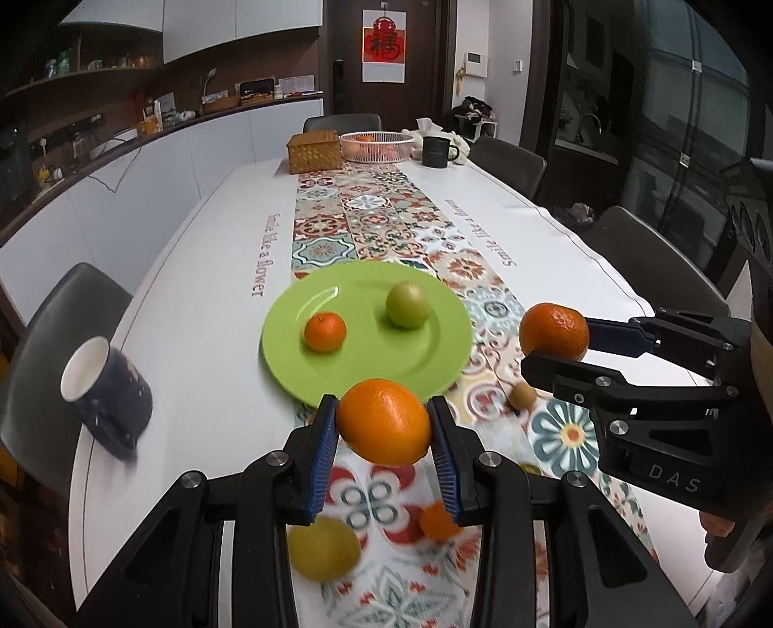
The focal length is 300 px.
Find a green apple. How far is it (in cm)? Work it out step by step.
Position in the image: (407, 305)
Endpoints: (399, 327), (416, 284)
Size in pixels = sqrt((416 - 399)^2 + (327 - 284)^2) = 46 px
Physical size: about 4.9 cm
Depth = focal length * physical size / size in pixels = 300 * 4.9 / 46 = 32.0 cm
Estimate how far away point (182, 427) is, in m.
0.232
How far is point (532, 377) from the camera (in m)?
0.133
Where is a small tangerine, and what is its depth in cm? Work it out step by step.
Position in the image: (325, 331)
Endpoints: (318, 353), (332, 311)
Size in pixels = sqrt((332 - 318)^2 + (353 - 311)^2) = 44 px
Physical size: about 4.3 cm
Depth = focal length * physical size / size in pixels = 300 * 4.3 / 44 = 29.3 cm
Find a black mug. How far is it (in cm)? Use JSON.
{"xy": [437, 151], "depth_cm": 78.3}
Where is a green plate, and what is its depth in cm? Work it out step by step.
Position in the image: (425, 358)
Endpoints: (260, 338), (471, 326)
Size in pixels = sqrt((471 - 260)^2 + (338 - 326)^2) = 211 px
Physical size: about 22.0 cm
Depth = focal length * physical size / size in pixels = 300 * 22.0 / 211 = 31.3 cm
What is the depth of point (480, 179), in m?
0.772
